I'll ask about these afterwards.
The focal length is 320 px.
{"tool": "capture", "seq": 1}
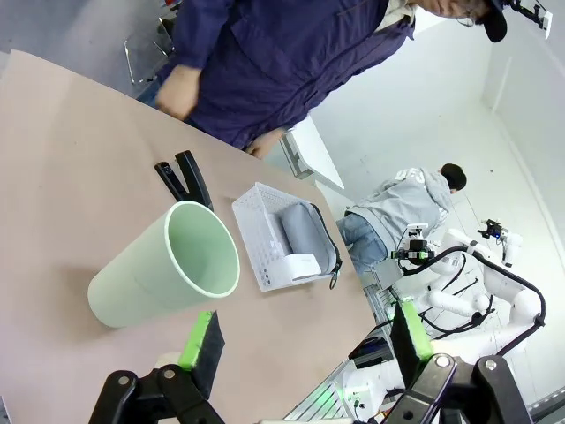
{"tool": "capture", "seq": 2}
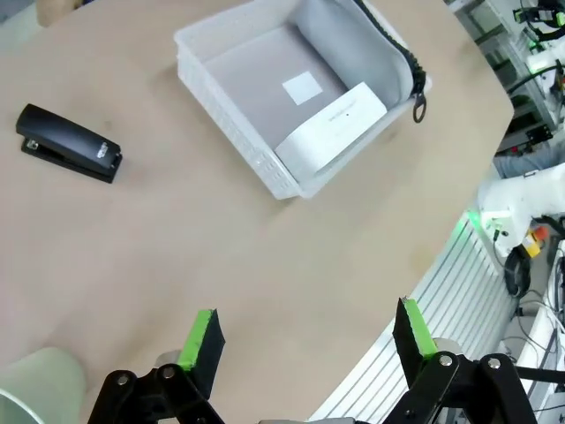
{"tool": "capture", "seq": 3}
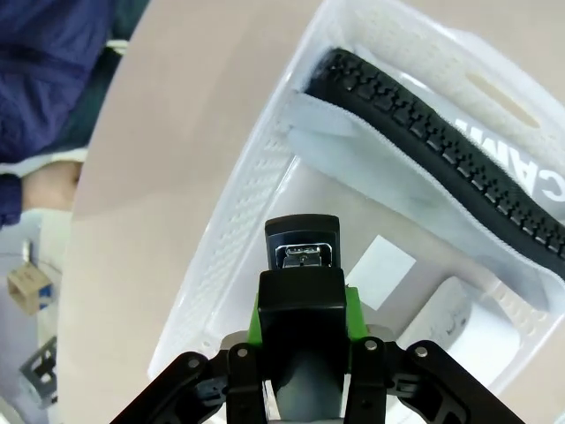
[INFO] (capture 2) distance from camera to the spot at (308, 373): 37 cm
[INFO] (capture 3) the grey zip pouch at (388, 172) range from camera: 15 cm
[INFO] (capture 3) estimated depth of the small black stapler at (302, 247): 14 cm
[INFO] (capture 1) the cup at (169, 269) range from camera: 23 cm
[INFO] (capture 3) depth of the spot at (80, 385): 37 cm
